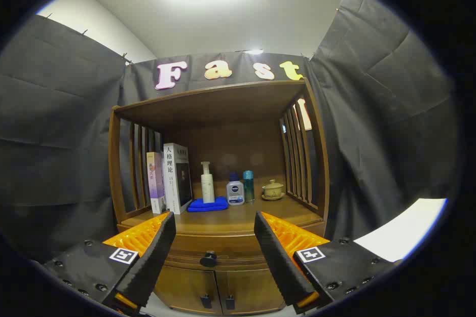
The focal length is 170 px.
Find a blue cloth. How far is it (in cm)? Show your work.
Position in the image: (219, 205)
Edge pixels: (189, 206), (227, 202)
Apparent span = √((227 - 189)² + (206 - 202)²) = 38 px
Actual span ≈ 12.6 cm
Distance = focal length × actual span / apparent span = 170 × 12.6 / 38 = 56.4 cm
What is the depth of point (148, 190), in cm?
52.8
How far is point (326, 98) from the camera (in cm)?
114.7
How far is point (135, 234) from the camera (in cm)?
9.3
